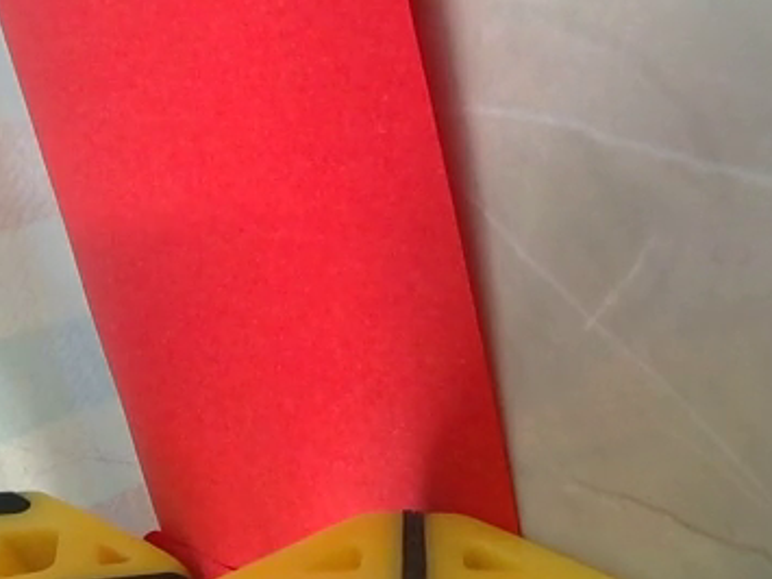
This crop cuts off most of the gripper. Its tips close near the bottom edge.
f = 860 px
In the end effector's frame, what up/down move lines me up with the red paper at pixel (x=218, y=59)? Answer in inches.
up 1.9
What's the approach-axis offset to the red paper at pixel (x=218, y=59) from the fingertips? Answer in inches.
1.2
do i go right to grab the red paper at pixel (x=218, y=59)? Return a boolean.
false
